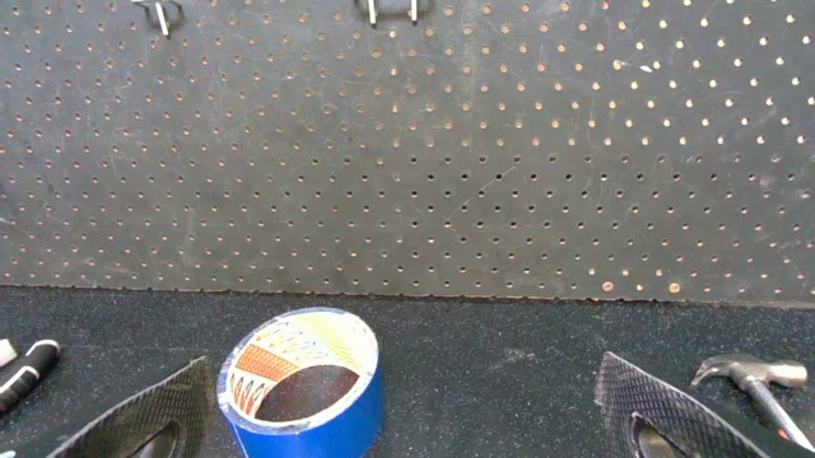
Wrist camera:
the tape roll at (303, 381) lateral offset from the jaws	left by 7.3 cm
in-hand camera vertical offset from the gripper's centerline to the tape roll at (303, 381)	down by 15.4 cm
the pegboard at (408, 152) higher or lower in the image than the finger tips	higher
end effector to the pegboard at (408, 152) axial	23.5 cm
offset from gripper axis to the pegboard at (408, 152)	left by 0.3 cm / down by 2.2 cm
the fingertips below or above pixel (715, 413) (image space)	above
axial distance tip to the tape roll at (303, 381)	13.2 cm
